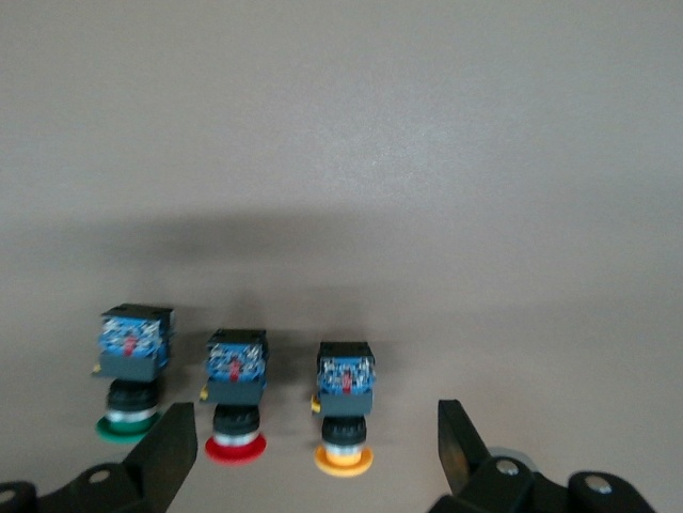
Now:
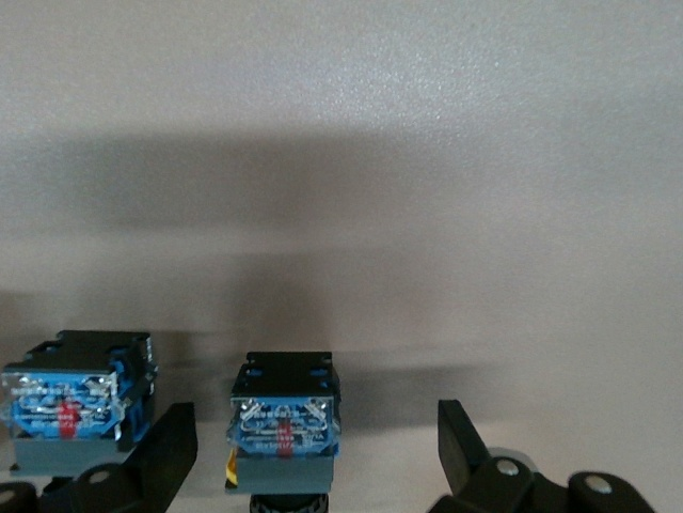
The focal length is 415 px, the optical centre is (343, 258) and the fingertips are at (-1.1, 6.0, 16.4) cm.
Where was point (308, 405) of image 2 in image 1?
[360, 363]
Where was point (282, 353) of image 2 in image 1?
[340, 340]
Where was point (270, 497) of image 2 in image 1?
[334, 418]
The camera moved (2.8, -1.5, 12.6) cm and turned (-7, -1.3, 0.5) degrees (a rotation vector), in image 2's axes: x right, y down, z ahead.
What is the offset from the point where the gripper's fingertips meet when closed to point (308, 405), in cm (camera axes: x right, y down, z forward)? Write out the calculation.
Same point in image 1: (360, 363)
Lens distortion: small
Corrected for the turn = (360, 363) rotated by (7, 1.3, -0.5) degrees = (370, 310)
Shift in y = 310 - 405 = -95 px
Pixels from centre = 310 - 258 = 52 px
Depth = (focal length * move down - pixels from centre * move ahead) / shift = (415 * (-1.5) - 52 * 12.6) / (-95) = (-622.5 - 655.2) / (-95) = -1277.7 / (-95) = 13.4 cm
Right of the camera = (x - centre x) * depth / focal length = (308 - 343) * 13.4 / 415 = -1.1 cm
Down from the camera = (y - centre y) * depth / focal length = (405 - 258) * 13.4 / 415 = 4.7 cm
From the fingertips = (right, down, depth) - fingertips = (-1.1, 4.7, 13.4) - (-1.1, 6.0, 16.4) = (0.0, -1.3, -3.0) cm
Between the fingers? maybe
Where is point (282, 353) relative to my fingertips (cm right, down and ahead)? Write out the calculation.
Same point in image 1: (340, 340)
Lens distortion: small
Corrected for the turn = (340, 340) rotated by (7, 1.3, -0.5) degrees = (350, 288)
Shift in x = 350 - 282 = 68 px
Pixels from centre = 350 - 343 = 7 px
Depth = (focal length * move right - pixels from centre * move ahead) / shift = (415 * 2.8 - 7 * 12.6) / 68 = (1162 - 88.2) / 68 = 1073.8 / 68 = 15.8 cm
Right of the camera = (x - centre x) * depth / focal length = (282 - 343) * 15.8 / 415 = -2.3 cm
Down from the camera = (y - centre y) * depth / focal length = (353 - 258) * 15.8 / 415 = 3.6 cm
From the fingertips = (right, down, depth) - fingertips = (-2.3, 3.6, 15.8) - (-1.1, 6.0, 16.4) = (-1.2, -2.4, -0.6) cm
Between the fingers? no
